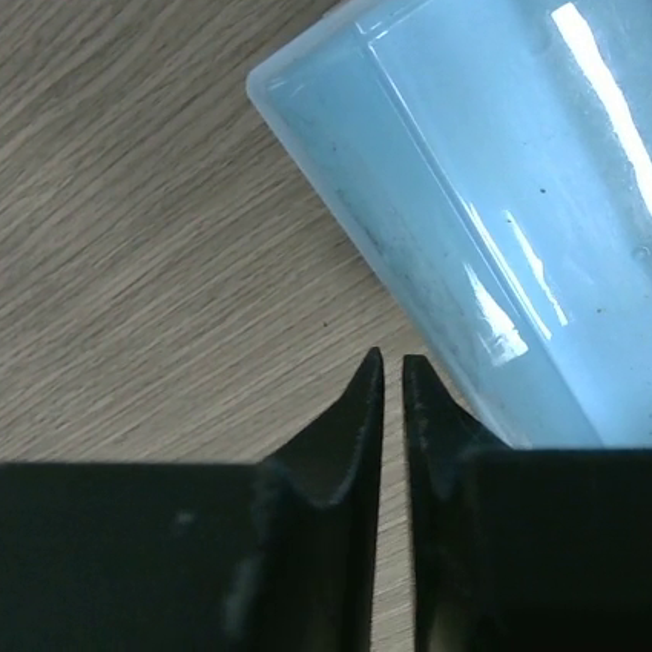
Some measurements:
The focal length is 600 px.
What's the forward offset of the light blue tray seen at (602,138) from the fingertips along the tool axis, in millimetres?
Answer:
40 mm
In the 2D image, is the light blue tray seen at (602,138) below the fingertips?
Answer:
No
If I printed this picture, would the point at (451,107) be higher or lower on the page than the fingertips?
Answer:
Higher
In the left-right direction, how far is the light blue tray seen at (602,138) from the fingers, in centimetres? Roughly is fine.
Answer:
Right 5 cm
